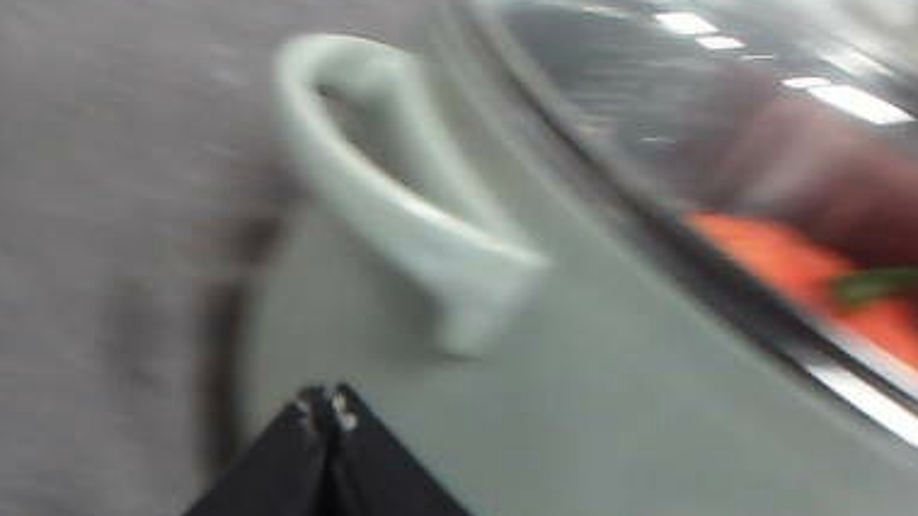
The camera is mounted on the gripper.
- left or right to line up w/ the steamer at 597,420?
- Right
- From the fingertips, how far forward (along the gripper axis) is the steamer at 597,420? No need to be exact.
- 2 inches
